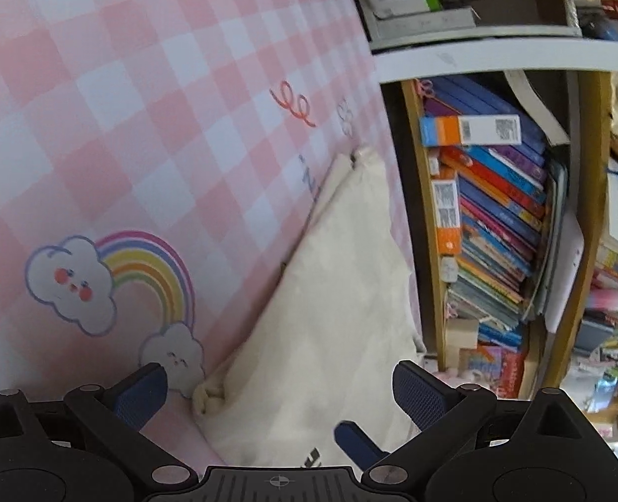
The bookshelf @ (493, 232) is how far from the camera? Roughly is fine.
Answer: I'd say 60 cm.
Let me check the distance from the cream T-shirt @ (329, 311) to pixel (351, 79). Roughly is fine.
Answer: ~25 cm
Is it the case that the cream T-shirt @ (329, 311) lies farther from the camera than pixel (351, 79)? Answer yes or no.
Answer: No
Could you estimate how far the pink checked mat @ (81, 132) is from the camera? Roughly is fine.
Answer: I'd say 12 cm.
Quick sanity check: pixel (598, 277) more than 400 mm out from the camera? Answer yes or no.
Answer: Yes
